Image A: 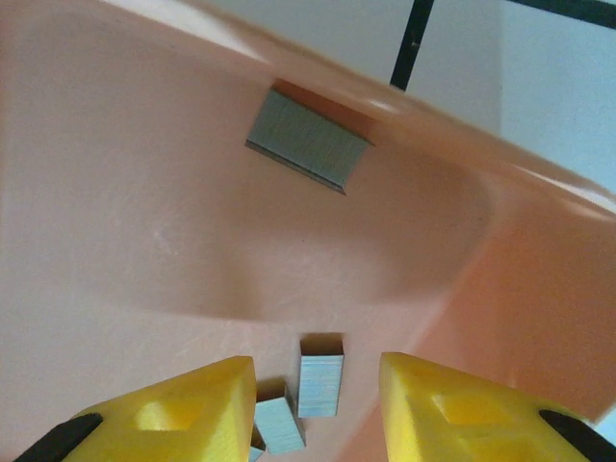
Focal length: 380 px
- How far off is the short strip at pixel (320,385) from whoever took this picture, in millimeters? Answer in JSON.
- {"answer_mm": 120}
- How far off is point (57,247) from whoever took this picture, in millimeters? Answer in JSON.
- {"answer_mm": 101}
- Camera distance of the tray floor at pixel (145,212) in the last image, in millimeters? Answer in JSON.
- {"answer_mm": 96}
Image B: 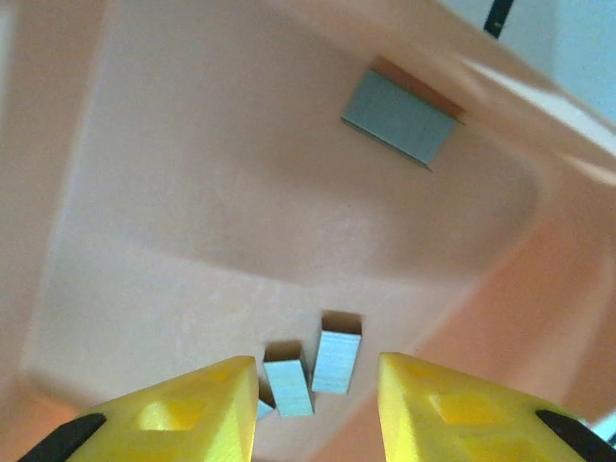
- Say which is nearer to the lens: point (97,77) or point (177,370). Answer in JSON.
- {"answer": "point (97,77)"}
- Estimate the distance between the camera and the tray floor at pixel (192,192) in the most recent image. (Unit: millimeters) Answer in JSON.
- {"answer_mm": 101}
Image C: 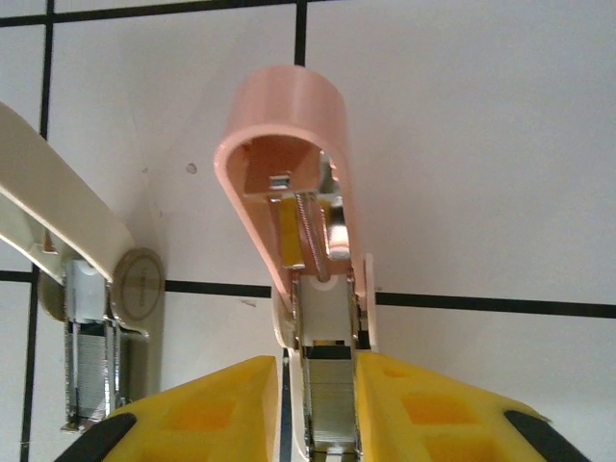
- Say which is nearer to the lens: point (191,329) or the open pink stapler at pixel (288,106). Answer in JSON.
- {"answer": "open pink stapler at pixel (288,106)"}
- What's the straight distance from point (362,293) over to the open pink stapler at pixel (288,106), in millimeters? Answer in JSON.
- {"answer_mm": 58}
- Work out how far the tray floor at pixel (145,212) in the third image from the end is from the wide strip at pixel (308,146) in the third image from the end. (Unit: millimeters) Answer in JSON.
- {"answer_mm": 45}
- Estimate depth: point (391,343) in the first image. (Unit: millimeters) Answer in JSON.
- {"answer_mm": 115}
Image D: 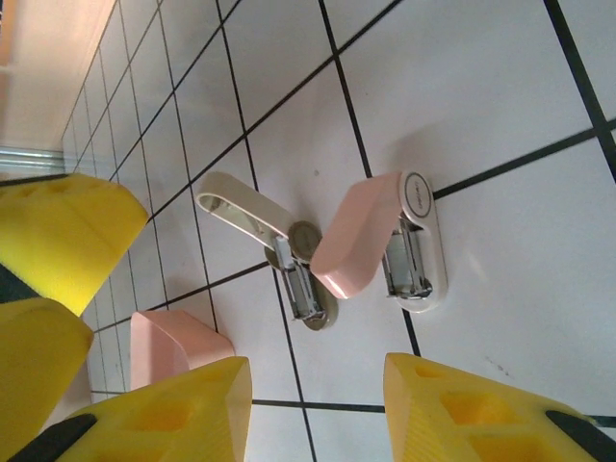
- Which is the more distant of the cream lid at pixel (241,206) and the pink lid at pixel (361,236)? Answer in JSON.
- {"answer": "cream lid"}
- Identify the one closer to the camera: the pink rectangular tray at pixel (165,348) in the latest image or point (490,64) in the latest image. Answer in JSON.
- {"answer": "point (490,64) in the latest image"}
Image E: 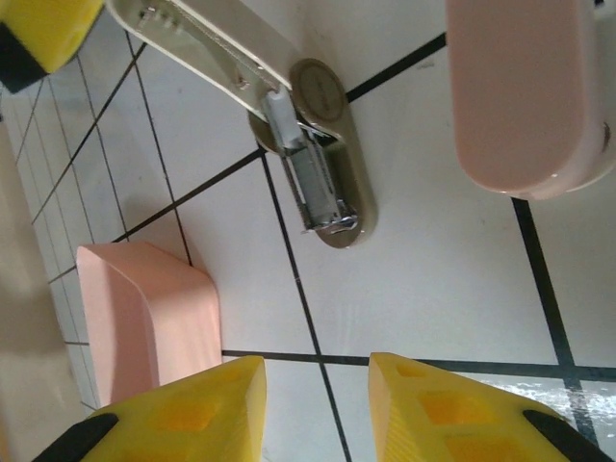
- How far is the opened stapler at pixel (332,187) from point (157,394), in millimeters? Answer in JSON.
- {"answer_mm": 84}
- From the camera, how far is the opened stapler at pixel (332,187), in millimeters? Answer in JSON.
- {"answer_mm": 131}
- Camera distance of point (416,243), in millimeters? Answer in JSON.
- {"answer_mm": 130}
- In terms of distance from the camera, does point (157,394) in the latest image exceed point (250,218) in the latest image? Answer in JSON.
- {"answer": false}
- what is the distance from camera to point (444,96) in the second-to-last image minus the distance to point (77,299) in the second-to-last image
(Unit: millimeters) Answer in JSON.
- {"answer_mm": 26}
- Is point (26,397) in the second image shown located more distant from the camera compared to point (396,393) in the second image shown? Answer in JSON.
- {"answer": true}
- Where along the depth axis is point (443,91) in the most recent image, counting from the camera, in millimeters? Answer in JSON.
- {"answer_mm": 113}
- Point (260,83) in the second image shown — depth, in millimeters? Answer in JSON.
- {"answer_mm": 88}
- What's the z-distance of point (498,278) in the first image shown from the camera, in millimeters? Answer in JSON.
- {"answer_mm": 95}
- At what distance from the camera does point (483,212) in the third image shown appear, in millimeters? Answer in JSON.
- {"answer_mm": 115}
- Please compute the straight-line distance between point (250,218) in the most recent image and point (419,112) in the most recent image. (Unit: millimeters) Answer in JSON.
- {"answer_mm": 102}
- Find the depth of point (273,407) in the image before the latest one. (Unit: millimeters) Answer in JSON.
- {"answer_mm": 282}
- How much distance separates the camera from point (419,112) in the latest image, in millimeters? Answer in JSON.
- {"answer_mm": 120}
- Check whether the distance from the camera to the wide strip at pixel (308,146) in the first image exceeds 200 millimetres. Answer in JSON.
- {"answer": false}
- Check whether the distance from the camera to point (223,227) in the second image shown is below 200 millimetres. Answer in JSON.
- {"answer": true}
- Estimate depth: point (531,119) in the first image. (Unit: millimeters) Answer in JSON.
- {"answer_mm": 88}
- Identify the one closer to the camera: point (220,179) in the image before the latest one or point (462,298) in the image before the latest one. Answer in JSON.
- {"answer": "point (462,298) in the image before the latest one"}
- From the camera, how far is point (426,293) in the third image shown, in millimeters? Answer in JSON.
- {"answer_mm": 118}
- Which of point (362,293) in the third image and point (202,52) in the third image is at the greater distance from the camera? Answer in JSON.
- {"answer": "point (202,52) in the third image"}
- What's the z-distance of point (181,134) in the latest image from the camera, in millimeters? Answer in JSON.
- {"answer_mm": 226}
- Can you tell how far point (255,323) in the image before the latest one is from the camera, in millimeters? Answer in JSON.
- {"answer_mm": 293}
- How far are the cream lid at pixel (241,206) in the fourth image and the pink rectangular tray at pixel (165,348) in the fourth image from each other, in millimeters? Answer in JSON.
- {"answer_mm": 240}
